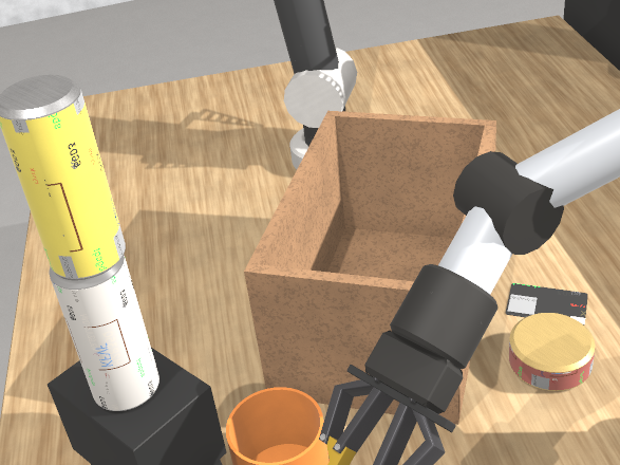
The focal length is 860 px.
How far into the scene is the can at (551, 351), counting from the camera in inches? 34.1 inches.
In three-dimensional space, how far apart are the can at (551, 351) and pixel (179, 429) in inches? 15.6 inches.
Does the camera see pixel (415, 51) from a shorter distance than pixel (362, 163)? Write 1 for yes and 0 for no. 0
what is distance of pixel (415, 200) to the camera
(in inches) 41.5 inches.
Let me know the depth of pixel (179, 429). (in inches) 26.6 inches.
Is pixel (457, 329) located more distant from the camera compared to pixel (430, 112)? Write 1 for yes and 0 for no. 0
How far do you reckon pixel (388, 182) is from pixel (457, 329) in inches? 18.9 inches.
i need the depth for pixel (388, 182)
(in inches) 41.3 inches.
